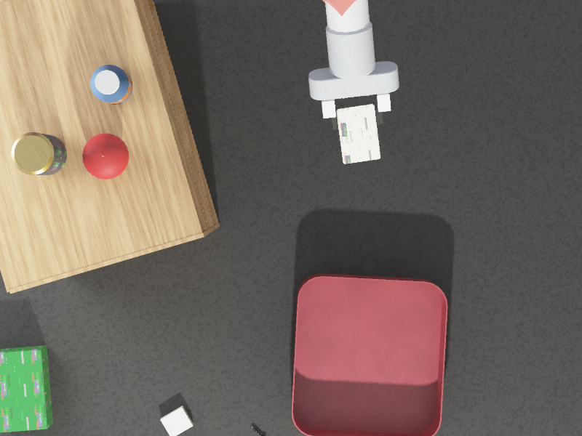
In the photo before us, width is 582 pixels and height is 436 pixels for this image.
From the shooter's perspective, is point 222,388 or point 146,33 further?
point 222,388

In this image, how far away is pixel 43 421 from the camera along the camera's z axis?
275.2 cm

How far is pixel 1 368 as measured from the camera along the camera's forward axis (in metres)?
2.750

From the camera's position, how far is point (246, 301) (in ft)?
9.230

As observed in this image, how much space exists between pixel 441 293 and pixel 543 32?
456 millimetres

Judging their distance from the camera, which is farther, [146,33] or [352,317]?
[352,317]

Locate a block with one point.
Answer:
(177, 421)

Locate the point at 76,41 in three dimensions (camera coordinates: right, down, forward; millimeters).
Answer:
(-282, -232, 2275)

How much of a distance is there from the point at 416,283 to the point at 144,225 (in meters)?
0.668

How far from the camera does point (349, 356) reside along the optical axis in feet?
9.227

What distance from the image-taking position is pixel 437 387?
2811 millimetres

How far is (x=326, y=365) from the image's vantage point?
9.228ft

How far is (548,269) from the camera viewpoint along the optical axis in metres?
2.813

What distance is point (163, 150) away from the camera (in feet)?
7.475

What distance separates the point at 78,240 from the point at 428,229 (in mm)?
731

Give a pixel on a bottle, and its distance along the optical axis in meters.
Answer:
(111,84), 2.177 meters

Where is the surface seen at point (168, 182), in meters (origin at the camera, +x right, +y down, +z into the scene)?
(-0.161, -0.046, 2.279)

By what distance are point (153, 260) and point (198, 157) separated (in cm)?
18.3

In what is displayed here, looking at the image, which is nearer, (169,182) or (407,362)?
(169,182)
